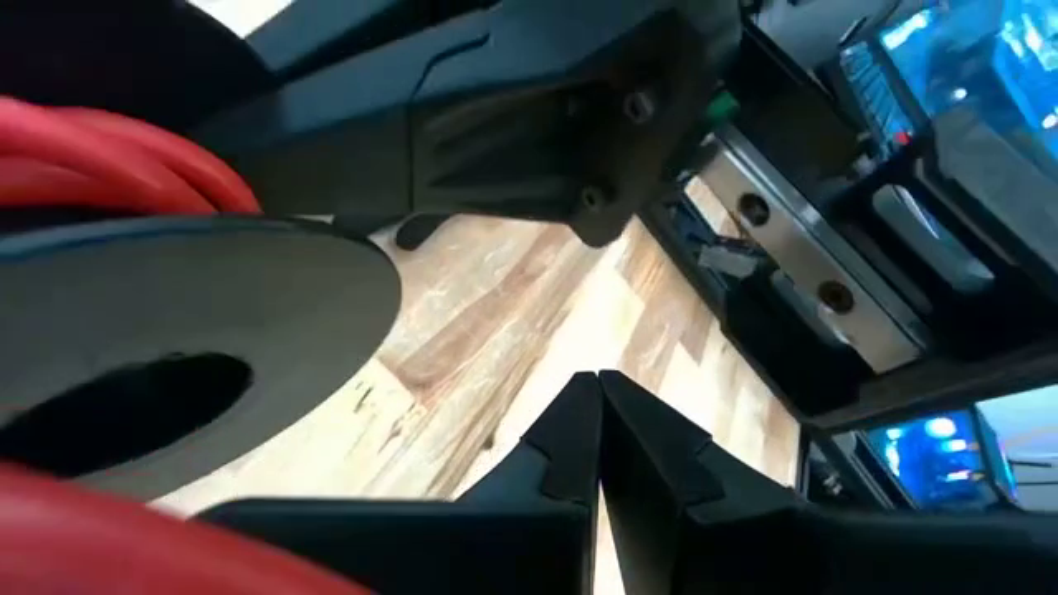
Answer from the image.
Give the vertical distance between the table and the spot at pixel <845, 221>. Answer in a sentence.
Its height is 21.7 centimetres.
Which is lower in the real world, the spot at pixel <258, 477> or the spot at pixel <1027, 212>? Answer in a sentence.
It's the spot at pixel <258, 477>.
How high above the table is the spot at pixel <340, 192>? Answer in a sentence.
Its height is 16.9 centimetres.
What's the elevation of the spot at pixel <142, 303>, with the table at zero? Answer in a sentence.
It's 18.5 centimetres up.
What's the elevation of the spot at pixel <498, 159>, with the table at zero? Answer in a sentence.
Its height is 18.0 centimetres.
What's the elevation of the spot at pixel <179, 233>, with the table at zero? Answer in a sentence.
It's 19.2 centimetres up.
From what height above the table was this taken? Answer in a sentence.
It's 23.9 centimetres up.
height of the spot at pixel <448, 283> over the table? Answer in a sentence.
It's 0.0 centimetres up.
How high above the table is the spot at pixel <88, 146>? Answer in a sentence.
Its height is 18.2 centimetres.
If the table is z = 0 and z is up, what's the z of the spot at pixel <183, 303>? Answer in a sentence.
Its height is 18.4 centimetres.
